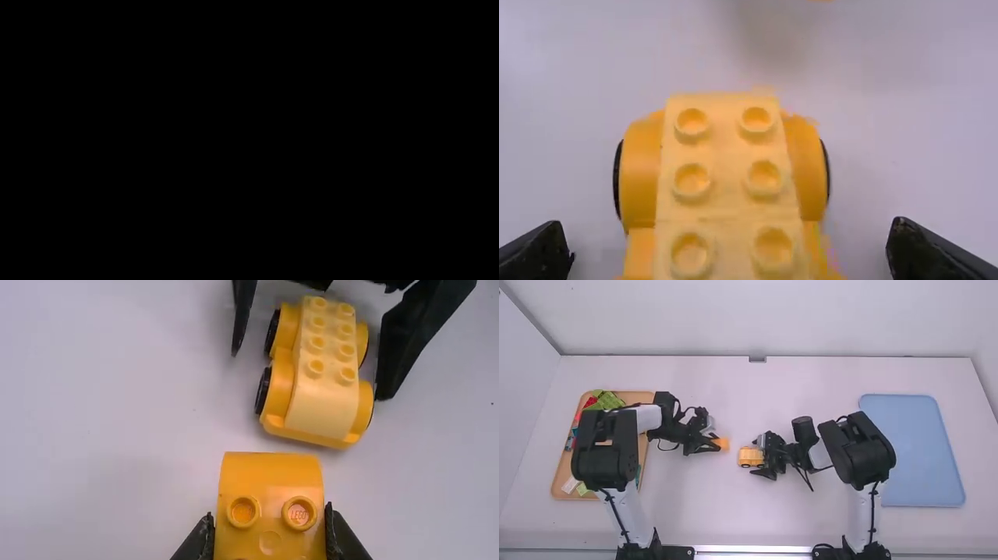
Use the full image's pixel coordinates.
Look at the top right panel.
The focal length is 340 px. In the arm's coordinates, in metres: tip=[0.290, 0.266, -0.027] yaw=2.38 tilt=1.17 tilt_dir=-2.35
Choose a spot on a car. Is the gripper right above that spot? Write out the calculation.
Car: pixel (724, 198)
Where the gripper would land: (728, 238)
Error right in the image ~ -0.001 m
Error up in the image ~ -0.001 m
Image right, in the arm's axes = (cos(yaw), sin(yaw)) = (cos(2.38), sin(2.38)) = (-0.724, 0.690)
Image up, in the arm's axes = (-sin(yaw), cos(yaw)) = (-0.690, -0.724)
Move = error right * image right + error up * image up = -0.001 * (-0.724, 0.690) + (-0.001) * (-0.690, -0.724) = (0.001, 0.000) m
Goal = tip + move = (0.290, 0.266) + (0.001, 0.000) = (0.291, 0.266) m
Distance to move = sqrt(0.001**2 + 0.000**2) = 0.001 m
Lined up (within 0.02 m)? 0.001 < 0.02, so yes
